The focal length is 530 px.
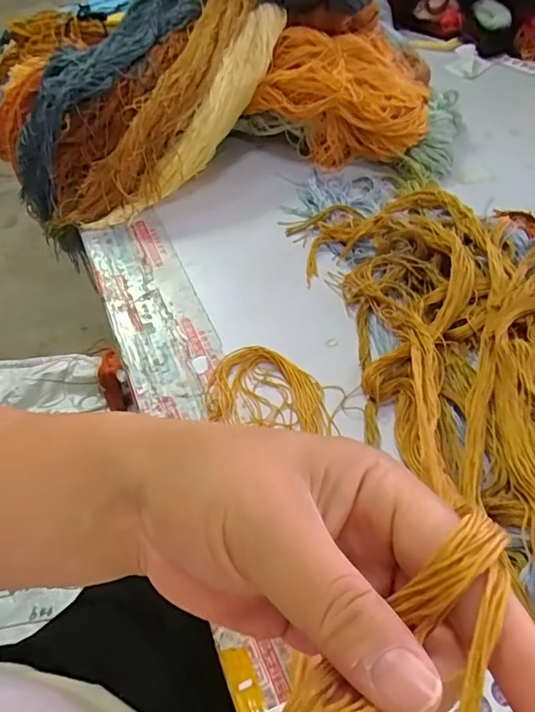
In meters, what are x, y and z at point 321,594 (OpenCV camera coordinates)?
(0.014, 0.060, 0.134)

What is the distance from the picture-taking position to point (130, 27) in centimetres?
55.2

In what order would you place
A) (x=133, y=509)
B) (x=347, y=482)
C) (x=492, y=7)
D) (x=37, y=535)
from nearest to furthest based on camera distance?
(x=347, y=482) → (x=133, y=509) → (x=37, y=535) → (x=492, y=7)

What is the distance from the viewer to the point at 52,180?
55.0 cm

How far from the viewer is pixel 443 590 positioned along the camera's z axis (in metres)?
0.136

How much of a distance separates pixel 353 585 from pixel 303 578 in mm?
13

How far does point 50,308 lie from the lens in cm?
137.0

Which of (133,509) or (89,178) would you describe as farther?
(89,178)

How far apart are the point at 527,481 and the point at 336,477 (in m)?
0.228

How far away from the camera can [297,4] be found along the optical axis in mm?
573

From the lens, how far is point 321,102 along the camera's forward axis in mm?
556

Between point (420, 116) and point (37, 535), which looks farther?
point (420, 116)

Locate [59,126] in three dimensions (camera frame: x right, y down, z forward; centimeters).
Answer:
(-21.0, -23.3, 53.6)

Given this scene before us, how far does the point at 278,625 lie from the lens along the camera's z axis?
186 millimetres

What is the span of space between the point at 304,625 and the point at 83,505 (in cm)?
9.8

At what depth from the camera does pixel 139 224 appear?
0.565 meters

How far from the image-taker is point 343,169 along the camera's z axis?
59.9 centimetres

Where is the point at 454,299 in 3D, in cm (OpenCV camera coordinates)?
(15.1, -4.6, 42.8)

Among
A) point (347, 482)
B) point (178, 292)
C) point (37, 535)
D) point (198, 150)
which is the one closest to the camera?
point (347, 482)

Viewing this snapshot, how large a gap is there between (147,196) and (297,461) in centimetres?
47.5

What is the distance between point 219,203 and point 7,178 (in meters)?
1.410

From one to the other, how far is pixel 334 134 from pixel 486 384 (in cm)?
33.8

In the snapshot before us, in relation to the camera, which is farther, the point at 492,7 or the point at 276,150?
the point at 492,7
